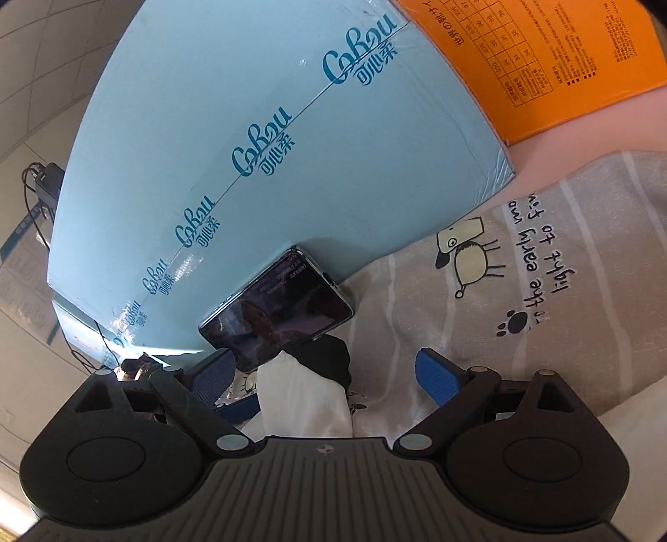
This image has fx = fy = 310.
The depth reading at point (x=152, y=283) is 283 mm.
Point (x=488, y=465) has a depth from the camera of 43 mm.
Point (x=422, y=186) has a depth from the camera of 203 mm.
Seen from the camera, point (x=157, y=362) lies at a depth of 381 mm.
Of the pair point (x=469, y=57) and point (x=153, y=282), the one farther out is point (x=153, y=282).
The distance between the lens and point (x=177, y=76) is 154 mm.
